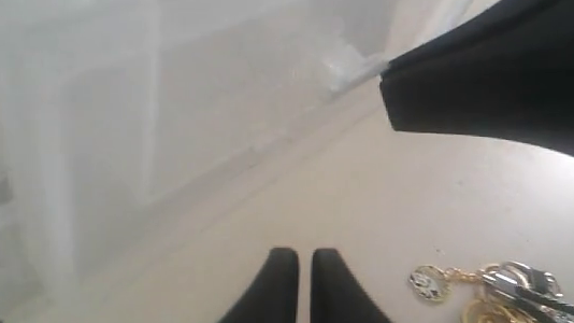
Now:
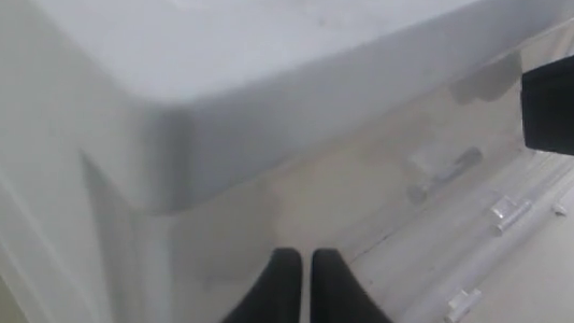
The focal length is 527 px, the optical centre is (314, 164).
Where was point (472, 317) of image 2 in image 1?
[284, 160]
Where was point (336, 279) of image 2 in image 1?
on the gripper
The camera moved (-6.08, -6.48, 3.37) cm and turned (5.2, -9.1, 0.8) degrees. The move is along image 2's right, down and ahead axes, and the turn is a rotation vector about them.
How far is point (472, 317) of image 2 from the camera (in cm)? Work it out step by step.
In image 1: (284, 160)
Lens distortion: small
With the camera's turn undone = (284, 160) rotated by (-5.2, 9.1, -0.8) degrees = (368, 208)
Parallax in y = 208 - 317 = -109 px
Pixels from centre = 208 - 164 = 44 px
Depth = (focal length × move down - pixels from centre × move ahead) / parallax = (527 × (-6.48) - 44 × 3.37) / (-109) = (-3414.96 - 148.28) / (-109) = -3563.24 / (-109) = 32.7 cm
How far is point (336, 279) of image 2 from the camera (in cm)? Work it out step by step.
In image 1: it moves with the camera, so can't triangulate
Depth ≈ 10.0 cm
